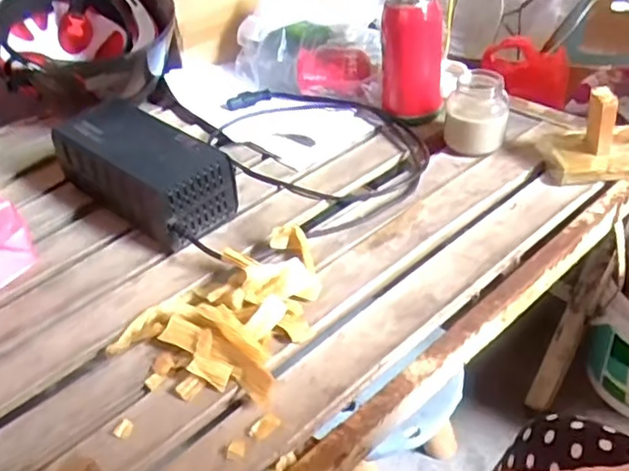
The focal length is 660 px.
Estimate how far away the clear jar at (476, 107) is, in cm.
84.5
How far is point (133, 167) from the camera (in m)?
0.742
